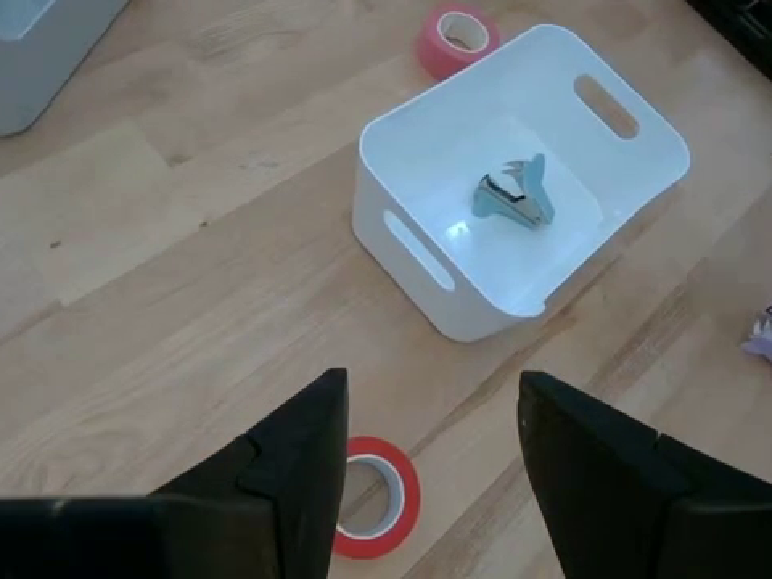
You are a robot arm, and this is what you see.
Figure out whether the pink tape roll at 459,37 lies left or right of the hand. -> Right.
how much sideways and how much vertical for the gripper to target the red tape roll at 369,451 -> 18 mm to the left and 119 mm down.
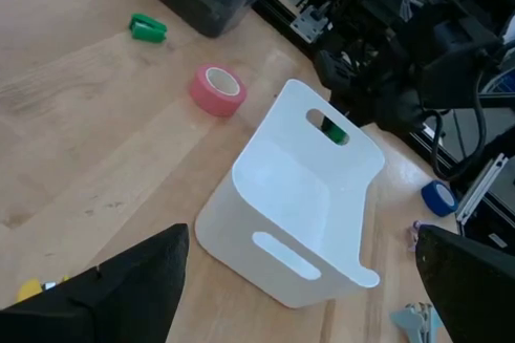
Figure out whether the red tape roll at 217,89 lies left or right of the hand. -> Left.
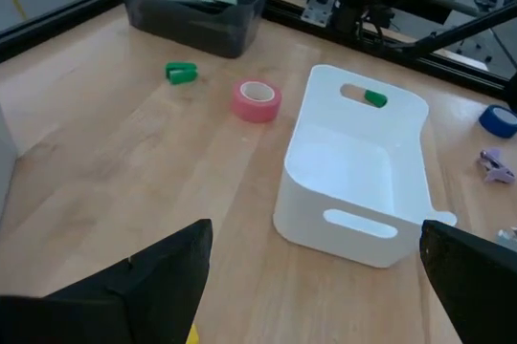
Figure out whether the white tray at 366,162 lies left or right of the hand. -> Right.
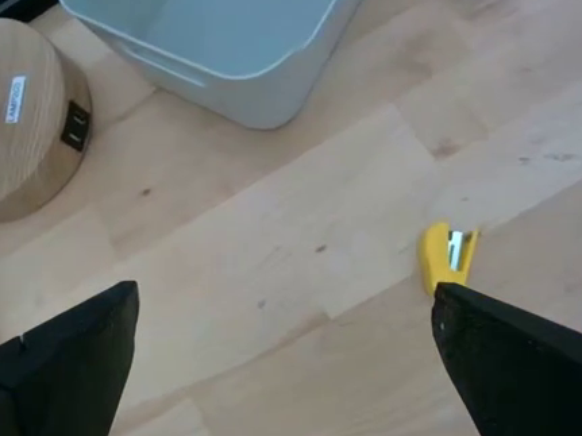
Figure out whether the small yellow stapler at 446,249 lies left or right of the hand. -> Right.
